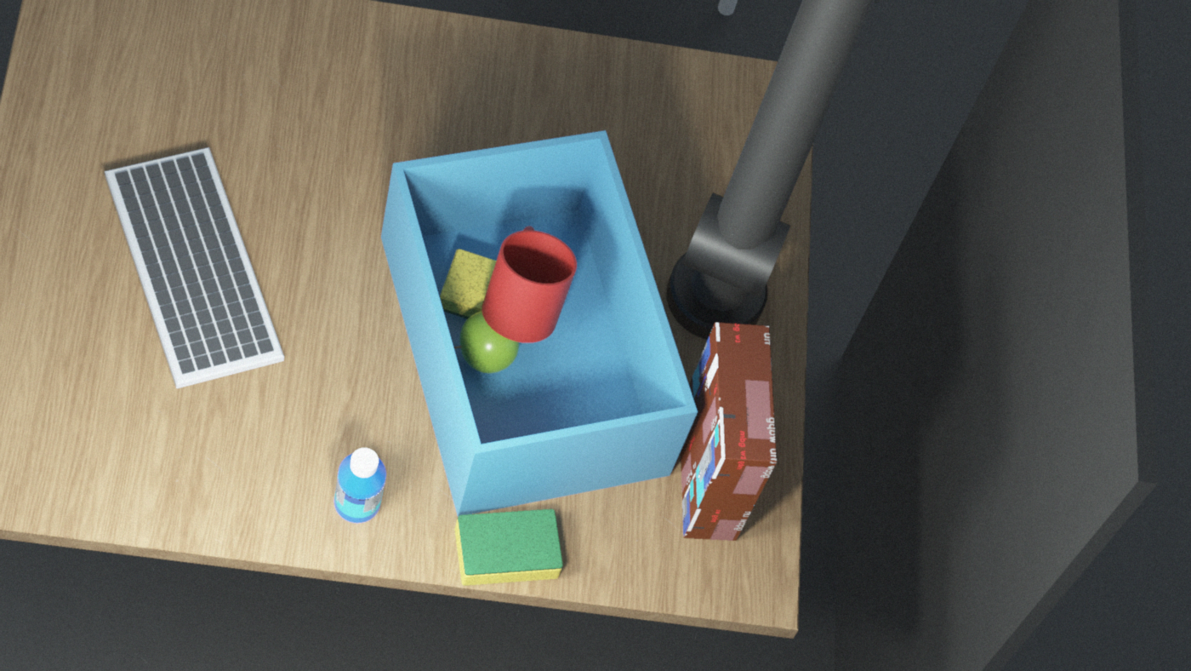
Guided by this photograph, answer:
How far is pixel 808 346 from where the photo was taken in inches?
156.01

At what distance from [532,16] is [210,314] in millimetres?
1395

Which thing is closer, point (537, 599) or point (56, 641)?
point (537, 599)

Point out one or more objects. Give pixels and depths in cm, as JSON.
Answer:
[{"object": "keyboard", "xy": [193, 267], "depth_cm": 296.0}, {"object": "bottle", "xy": [360, 486], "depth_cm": 278.0}]

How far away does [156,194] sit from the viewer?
299.6cm

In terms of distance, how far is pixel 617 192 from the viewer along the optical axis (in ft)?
9.584

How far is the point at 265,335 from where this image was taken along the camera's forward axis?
293.0cm

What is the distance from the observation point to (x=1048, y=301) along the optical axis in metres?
2.857

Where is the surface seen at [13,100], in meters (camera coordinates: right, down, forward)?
(-0.713, -0.288, 3.046)

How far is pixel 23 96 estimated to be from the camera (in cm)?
305.1

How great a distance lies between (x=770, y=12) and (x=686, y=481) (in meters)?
1.545

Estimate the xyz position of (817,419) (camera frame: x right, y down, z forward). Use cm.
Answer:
(34.9, 13.1, 390.3)

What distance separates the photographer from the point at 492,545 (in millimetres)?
2828

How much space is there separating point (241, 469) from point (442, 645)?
0.840m

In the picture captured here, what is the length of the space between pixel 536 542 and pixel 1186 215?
5.855ft

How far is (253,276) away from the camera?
2.967m

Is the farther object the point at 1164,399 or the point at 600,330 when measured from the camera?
the point at 1164,399

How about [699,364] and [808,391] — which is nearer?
[699,364]
